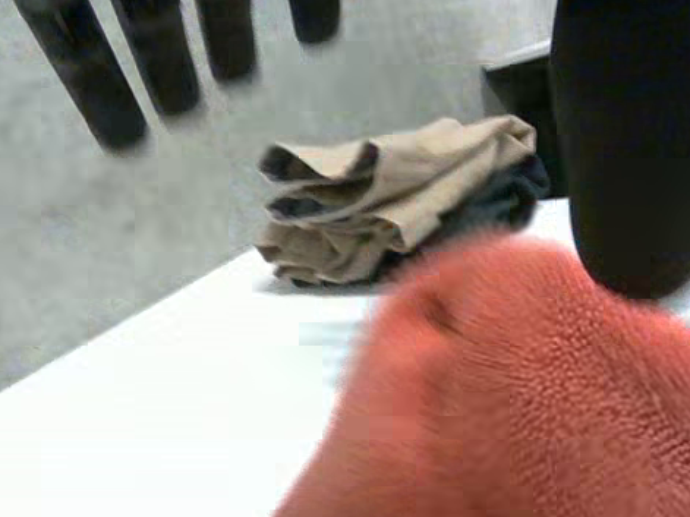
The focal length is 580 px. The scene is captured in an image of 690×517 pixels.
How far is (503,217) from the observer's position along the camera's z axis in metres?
0.547

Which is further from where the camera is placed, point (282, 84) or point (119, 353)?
point (282, 84)

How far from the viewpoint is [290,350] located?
467mm

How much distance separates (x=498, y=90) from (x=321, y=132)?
0.880 meters

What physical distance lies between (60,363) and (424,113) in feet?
3.247

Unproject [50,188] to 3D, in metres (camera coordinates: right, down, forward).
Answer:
(-0.340, -0.081, 0.647)

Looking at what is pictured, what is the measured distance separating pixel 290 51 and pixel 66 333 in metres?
0.599

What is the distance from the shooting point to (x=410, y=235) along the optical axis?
47.3 centimetres

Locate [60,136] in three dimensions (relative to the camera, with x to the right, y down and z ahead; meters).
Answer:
(-0.335, -0.144, 0.658)

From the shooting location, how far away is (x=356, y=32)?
1.145m

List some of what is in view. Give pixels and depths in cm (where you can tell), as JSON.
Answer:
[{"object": "folded beige garment", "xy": [388, 191], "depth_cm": 47.5}, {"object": "towel", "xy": [542, 434]}]

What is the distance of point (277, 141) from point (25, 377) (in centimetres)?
52.1

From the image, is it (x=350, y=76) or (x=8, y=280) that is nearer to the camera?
(x=8, y=280)

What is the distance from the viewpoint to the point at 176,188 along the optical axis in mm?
788

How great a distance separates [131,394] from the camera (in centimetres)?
47.8

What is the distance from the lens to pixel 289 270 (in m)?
0.588

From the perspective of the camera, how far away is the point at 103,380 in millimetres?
529

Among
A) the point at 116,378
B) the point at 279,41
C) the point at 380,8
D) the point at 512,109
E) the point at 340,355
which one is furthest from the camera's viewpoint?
the point at 512,109
